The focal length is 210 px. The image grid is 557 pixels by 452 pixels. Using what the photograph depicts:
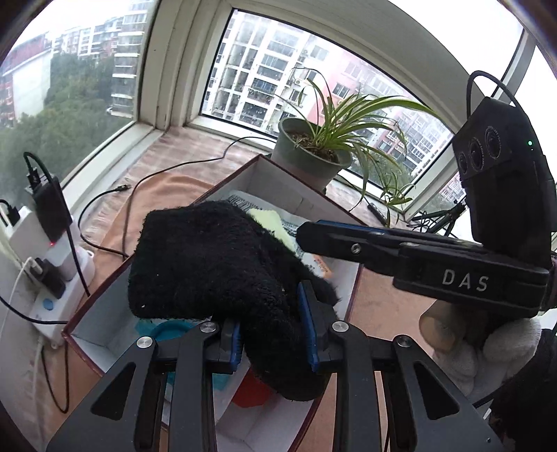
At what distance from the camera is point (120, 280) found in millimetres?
133

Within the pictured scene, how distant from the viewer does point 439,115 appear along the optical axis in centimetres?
34.8

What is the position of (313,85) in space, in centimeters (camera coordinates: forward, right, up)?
(29.1, 6.4, 24.3)

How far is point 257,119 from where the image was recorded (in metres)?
0.470

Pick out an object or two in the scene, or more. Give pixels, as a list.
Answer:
- black fuzzy sock [216, 264]

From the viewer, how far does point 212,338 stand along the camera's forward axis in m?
0.071

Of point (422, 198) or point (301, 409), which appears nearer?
point (301, 409)

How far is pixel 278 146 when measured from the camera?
0.361 m

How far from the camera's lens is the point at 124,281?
139 millimetres

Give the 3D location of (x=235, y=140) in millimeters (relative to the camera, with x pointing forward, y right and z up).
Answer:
(469, -93, 214)

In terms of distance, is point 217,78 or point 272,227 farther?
point 217,78

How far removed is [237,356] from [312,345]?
2.7cm

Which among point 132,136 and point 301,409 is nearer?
point 301,409

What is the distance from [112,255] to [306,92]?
0.478m

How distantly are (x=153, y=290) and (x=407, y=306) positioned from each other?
448 mm

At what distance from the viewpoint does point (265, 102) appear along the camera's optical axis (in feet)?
1.424

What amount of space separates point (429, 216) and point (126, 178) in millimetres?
734

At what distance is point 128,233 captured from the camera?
0.244 m
